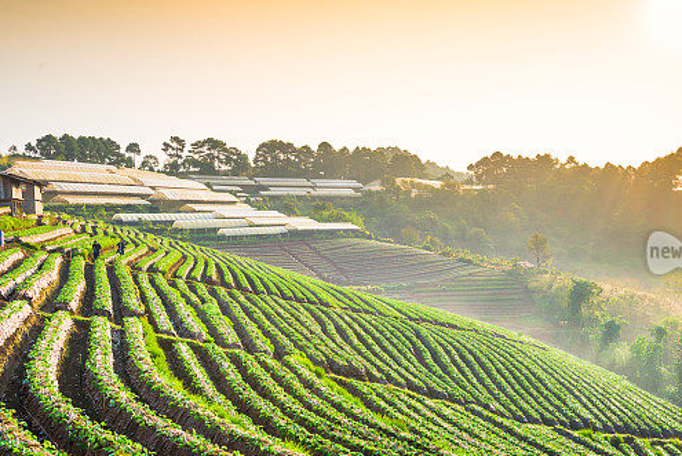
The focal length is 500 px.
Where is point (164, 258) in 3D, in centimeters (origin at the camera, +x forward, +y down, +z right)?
(6014, 370, -1970)

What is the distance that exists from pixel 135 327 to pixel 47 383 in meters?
11.3

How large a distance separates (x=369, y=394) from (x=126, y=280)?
22.5 meters

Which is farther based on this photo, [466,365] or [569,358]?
[569,358]

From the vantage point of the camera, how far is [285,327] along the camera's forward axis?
43.1 m

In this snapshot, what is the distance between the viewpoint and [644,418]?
4569 cm

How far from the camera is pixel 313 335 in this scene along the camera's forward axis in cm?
4324

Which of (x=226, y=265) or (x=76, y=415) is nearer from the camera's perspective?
(x=76, y=415)

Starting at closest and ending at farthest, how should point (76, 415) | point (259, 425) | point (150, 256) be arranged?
point (76, 415), point (259, 425), point (150, 256)

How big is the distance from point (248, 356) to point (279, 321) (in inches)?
486

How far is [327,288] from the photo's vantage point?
6850 centimetres

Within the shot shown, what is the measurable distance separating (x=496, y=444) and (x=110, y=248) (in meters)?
45.9

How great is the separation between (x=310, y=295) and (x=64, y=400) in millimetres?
42924

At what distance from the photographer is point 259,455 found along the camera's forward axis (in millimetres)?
15933

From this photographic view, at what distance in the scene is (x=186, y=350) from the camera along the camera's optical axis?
28681mm

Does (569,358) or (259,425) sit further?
(569,358)

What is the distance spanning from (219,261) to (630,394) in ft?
179

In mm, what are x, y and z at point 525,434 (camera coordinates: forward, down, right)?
(33712, 14763, 13165)

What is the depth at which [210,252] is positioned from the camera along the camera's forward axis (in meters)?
81.9

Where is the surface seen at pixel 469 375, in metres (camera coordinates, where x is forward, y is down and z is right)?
(45.87, 14.08, 12.25)

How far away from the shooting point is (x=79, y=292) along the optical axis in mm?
34501

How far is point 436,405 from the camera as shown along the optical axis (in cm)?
3487

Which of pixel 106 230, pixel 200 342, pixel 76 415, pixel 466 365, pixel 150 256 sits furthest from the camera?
pixel 106 230
